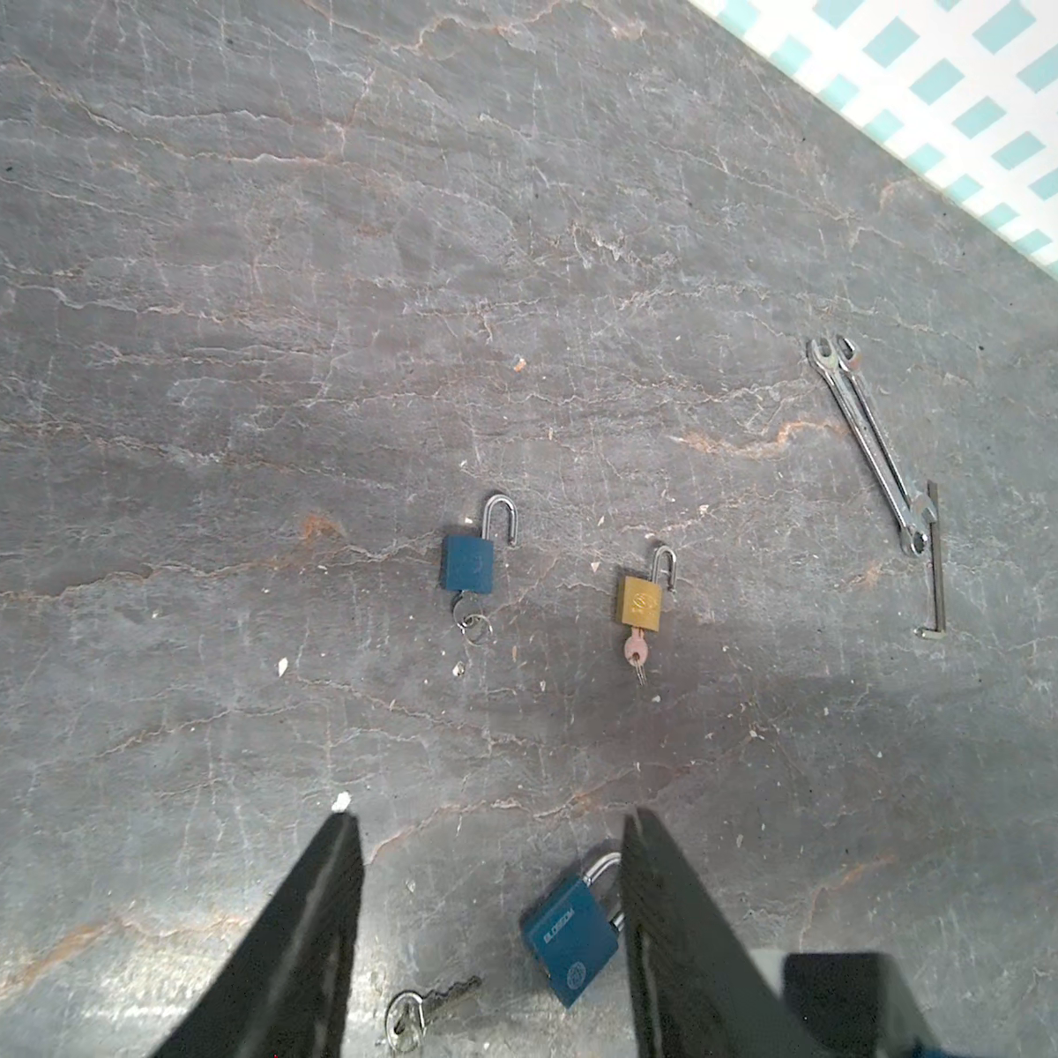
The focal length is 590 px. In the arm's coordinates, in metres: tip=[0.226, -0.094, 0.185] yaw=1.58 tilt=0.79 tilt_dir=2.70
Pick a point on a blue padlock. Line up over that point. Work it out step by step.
Blue padlock: pixel (466, 567)
Going straight down, the gripper lands at: (310, 733)
Error right in the picture ~ 0.067 m
Error up in the picture ~ 0.068 m
Picture right, in the arm's axes = (cos(yaw), sin(yaw)) = (cos(1.58), sin(1.58)) = (-0.009, 1.000)
Picture up, in the arm's axes = (-sin(yaw), cos(yaw)) = (-1.000, -0.009)
Move = error right * picture right + error up * picture up = 0.067 * (-0.009, 1.000) + 0.068 * (-1.000, -0.009) = (-0.069, 0.066) m
New position = tip + move = (0.226, -0.094) + (-0.069, 0.066) = (0.157, -0.028) m
Distance to move = sqrt((-0.069)**2 + 0.066**2) = 0.095 m
Lined up already (within 0.02 m)? 0.095 >= 0.02, so no
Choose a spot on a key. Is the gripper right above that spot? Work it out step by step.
Key: pixel (413, 1011)
Going straight down, the gripper lands at: (310, 733)
Error right in the picture ~ 0.048 m
Error up in the picture ~ -0.106 m
Picture right, in the arm's axes = (cos(yaw), sin(yaw)) = (cos(1.58), sin(1.58)) = (-0.009, 1.000)
Picture up, in the arm's axes = (-sin(yaw), cos(yaw)) = (-1.000, -0.009)
Move = error right * picture right + error up * picture up = 0.048 * (-0.009, 1.000) + (-0.106) * (-1.000, -0.009) = (0.106, 0.049) m
New position = tip + move = (0.226, -0.094) + (0.106, 0.049) = (0.332, -0.045) m
Distance to move = sqrt(0.106**2 + 0.049**2) = 0.117 m
Lined up (within 0.02 m)? 0.117 >= 0.02, so no
